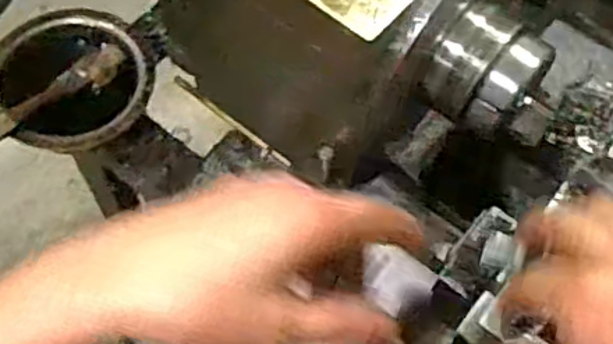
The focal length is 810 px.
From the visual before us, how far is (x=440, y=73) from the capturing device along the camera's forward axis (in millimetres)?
469

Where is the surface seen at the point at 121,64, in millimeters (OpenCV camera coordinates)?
(-159, -93, 709)

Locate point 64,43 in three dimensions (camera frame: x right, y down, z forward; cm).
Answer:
(-21.0, -11.2, 71.4)

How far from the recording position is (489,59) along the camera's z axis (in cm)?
45.6

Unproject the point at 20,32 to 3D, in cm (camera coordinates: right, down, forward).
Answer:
(-24.6, -12.0, 70.8)

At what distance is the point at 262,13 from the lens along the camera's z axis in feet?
1.542

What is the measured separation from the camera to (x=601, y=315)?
0.280 m

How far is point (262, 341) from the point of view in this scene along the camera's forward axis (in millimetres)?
312

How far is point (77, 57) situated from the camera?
0.686 metres

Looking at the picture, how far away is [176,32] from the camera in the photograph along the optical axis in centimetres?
56.0

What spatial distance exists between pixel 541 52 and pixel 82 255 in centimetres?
28.1

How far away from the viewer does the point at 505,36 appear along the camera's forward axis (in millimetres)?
460

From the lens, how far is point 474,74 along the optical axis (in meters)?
0.458

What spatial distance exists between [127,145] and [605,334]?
52.1 cm
